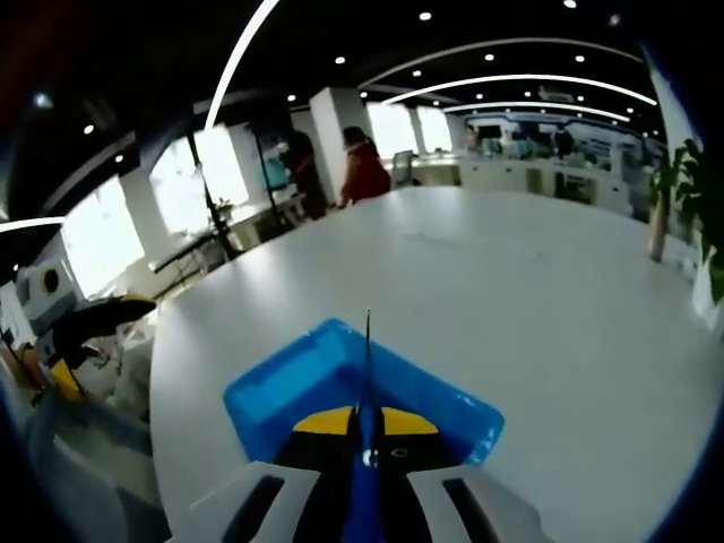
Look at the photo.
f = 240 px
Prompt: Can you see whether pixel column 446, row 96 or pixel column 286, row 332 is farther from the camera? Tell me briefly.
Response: Pixel column 446, row 96, by depth.

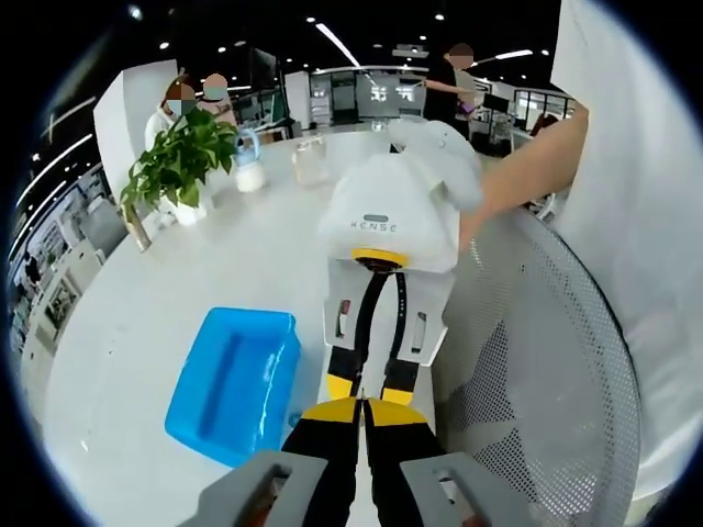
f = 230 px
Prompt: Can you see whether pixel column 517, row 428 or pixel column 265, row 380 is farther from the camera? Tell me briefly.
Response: Pixel column 265, row 380, by depth.

